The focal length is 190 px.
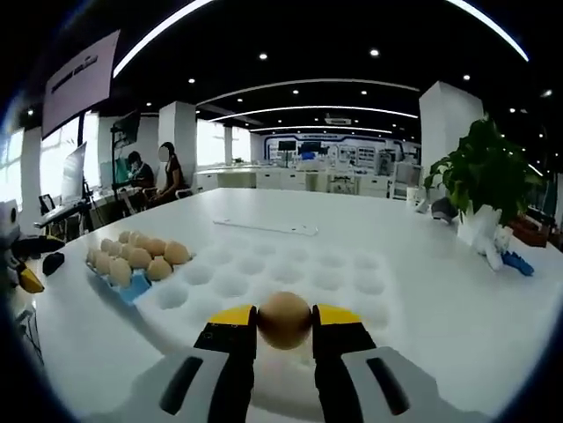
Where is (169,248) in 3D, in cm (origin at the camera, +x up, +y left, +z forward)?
(-4.8, 18.2, 25.0)

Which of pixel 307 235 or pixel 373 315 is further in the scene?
pixel 307 235

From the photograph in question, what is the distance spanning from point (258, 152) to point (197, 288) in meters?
6.826

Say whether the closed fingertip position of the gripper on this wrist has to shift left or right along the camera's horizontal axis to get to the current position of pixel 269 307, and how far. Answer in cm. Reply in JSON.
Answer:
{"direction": "left", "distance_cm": 2.1}

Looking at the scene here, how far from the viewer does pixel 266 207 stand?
0.695 m

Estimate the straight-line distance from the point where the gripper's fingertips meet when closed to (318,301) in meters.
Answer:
0.071

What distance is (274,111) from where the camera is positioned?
18.151 feet

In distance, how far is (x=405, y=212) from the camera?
64.5 cm

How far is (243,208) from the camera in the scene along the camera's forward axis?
0.683 meters

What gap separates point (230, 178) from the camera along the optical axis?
3.435 meters

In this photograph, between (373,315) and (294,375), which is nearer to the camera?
(294,375)

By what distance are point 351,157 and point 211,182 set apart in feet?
16.273

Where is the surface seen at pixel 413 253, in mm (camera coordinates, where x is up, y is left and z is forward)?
(-77, -282, 332)

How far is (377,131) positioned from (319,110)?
2213mm

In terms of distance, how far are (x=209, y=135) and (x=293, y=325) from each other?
6.457m

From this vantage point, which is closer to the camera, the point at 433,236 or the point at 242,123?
the point at 433,236

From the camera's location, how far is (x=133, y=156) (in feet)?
6.694

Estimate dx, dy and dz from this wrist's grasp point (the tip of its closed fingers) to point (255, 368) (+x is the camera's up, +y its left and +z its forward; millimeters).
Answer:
(-85, 39, 3)

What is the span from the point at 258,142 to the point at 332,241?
22.095 feet

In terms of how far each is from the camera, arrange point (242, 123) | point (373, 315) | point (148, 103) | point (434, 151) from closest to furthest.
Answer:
point (373, 315)
point (434, 151)
point (148, 103)
point (242, 123)

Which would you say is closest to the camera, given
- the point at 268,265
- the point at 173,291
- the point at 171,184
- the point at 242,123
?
the point at 173,291

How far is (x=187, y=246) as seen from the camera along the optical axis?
37.4 centimetres

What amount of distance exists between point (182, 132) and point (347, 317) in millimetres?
5001

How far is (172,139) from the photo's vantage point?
11.661 feet

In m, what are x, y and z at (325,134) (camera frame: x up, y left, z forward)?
(2.989, -1.436, 6.023)

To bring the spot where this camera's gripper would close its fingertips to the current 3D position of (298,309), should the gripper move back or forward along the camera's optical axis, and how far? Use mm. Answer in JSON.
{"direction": "back", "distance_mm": 25}

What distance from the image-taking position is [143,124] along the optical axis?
3.536 meters
